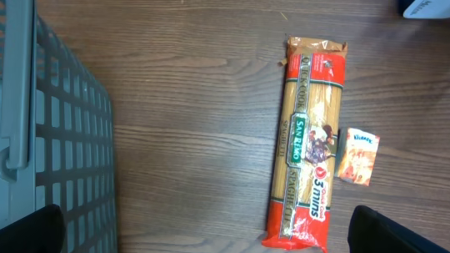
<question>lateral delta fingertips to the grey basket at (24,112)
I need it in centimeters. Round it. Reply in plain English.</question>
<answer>To be in line with the grey basket at (24,112), the fingertips should slide 11 centimetres to the left.</answer>
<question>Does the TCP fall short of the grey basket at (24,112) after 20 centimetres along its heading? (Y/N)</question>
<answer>N.</answer>
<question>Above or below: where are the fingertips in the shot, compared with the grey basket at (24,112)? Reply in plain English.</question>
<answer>In the shot, the fingertips are below the grey basket at (24,112).</answer>
